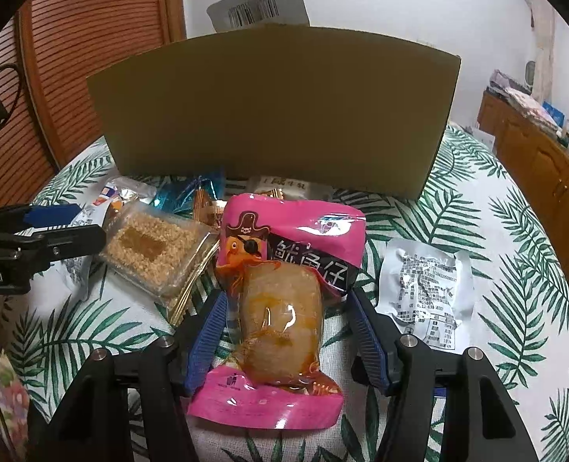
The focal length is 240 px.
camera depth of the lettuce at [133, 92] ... Not visible
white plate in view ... No
the silver pouch at [429, 287] z distance from camera ... 0.110 m
